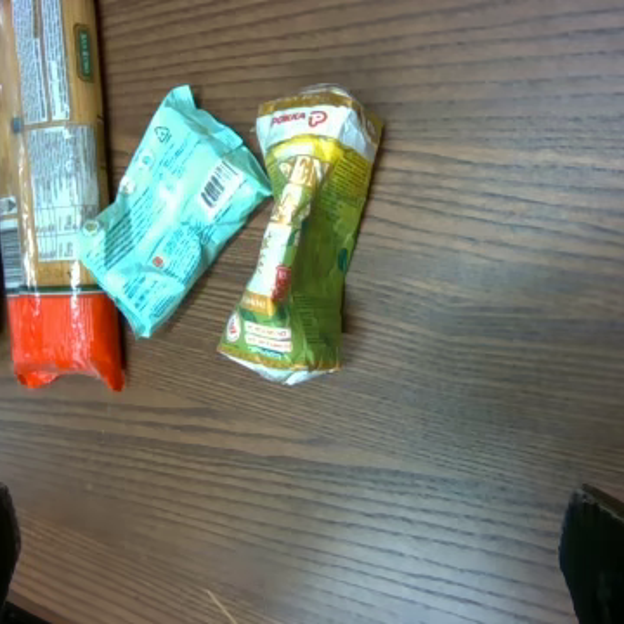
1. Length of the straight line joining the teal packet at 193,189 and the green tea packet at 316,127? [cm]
8.6 cm or so.
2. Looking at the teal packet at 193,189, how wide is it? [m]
That'd be about 0.070 m.
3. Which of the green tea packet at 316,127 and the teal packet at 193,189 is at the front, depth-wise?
The green tea packet, I think.
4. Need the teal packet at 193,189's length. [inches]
around 4.5 in
